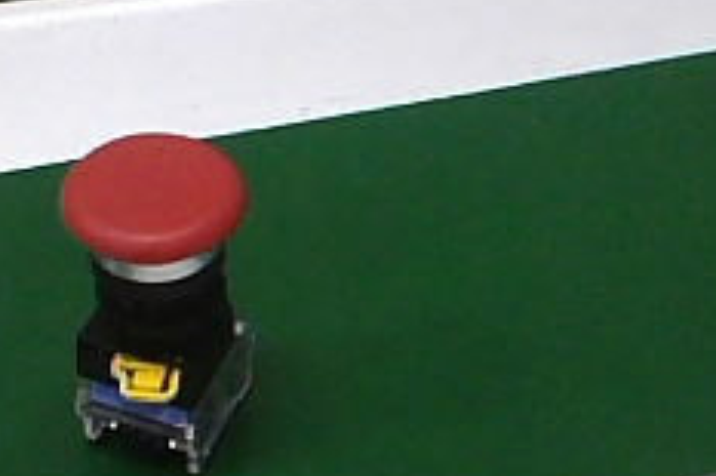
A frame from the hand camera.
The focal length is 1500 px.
- Planning a pinch grasp on the red button: how wide is it, in meters? Format: JSON
- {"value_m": 0.037}
